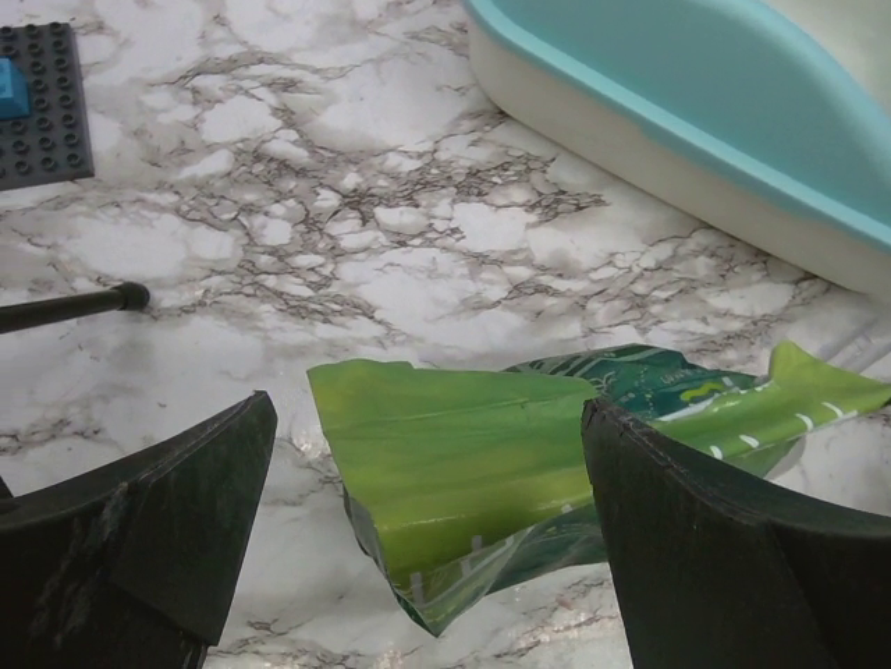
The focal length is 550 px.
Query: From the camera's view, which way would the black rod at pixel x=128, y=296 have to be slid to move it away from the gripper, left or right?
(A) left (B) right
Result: A
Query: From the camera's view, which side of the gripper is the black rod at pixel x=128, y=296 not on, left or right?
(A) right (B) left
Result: A
